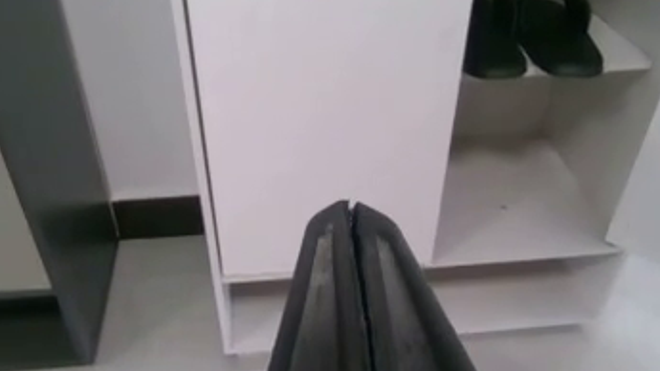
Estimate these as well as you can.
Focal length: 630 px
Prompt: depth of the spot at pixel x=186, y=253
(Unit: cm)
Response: 100.3

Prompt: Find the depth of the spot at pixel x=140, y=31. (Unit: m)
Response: 0.852

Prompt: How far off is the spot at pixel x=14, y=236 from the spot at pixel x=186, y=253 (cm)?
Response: 36.0

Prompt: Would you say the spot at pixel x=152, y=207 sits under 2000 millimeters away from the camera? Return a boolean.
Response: true

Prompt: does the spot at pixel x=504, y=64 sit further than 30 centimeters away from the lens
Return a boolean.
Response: true

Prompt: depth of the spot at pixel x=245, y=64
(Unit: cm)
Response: 58.9

